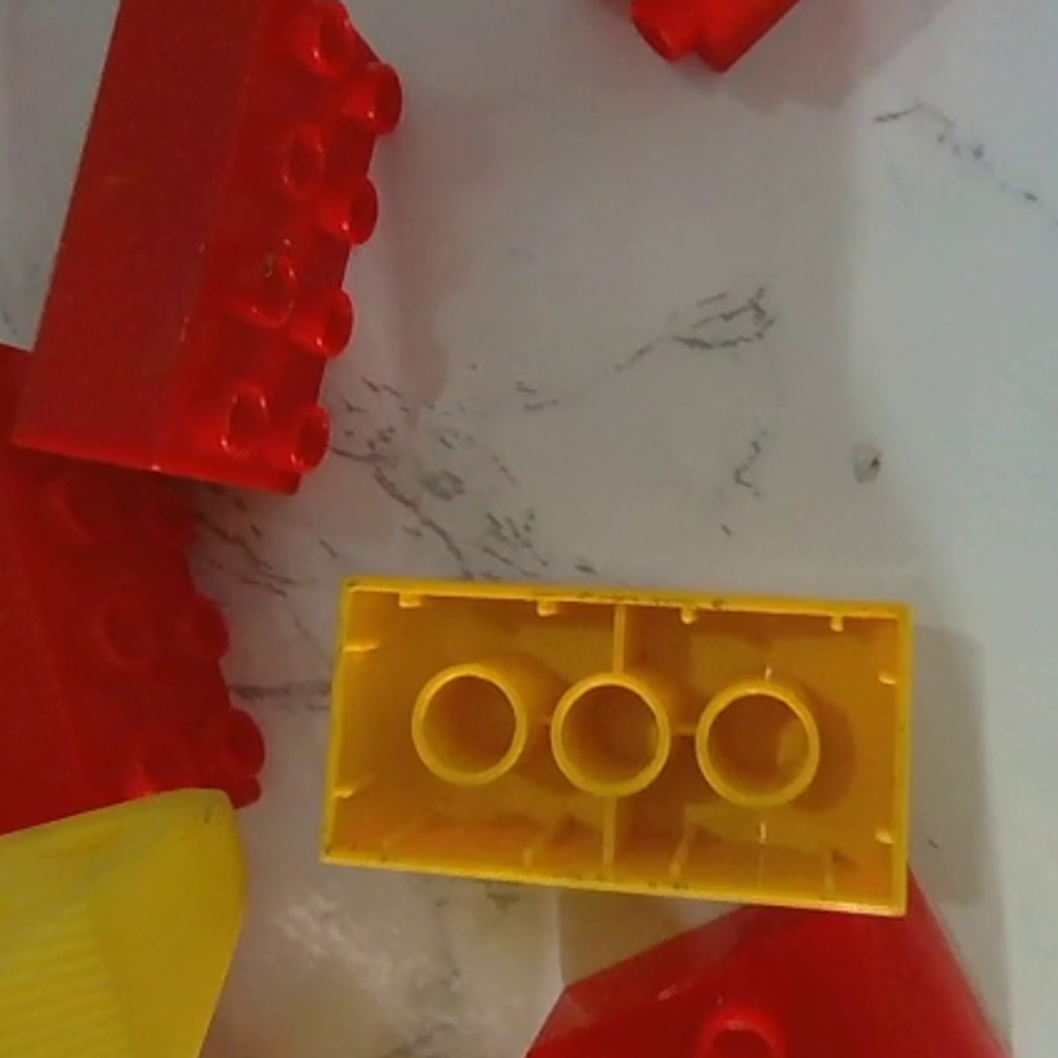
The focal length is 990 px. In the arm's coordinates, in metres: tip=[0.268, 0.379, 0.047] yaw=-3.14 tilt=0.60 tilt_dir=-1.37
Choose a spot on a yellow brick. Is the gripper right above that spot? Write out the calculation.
Yellow brick: pixel (622, 737)
Where the gripper would land: (691, 822)
Offset right in the image ~ -0.008 m
Offset up in the image ~ 0.009 m
Image right, in the arm's axes = (cos(yaw), sin(yaw)) = (cos(-3.14), sin(-3.14)) = (-1.000, -0.002)
Image up, in the arm's axes = (-sin(yaw), cos(yaw)) = (0.002, -1.000)
Move = offset right * image right + offset up * image up = -0.008 * (-1.000, -0.002) + 0.009 * (0.002, -1.000) = (0.008, -0.009) m
New position = tip + move = (0.268, 0.379) + (0.008, -0.009) = (0.276, 0.370) m
Distance to move = sqrt(0.008**2 + (-0.009)**2) = 0.012 m
Lined up (within 0.02 m)? 0.012 < 0.02, so yes
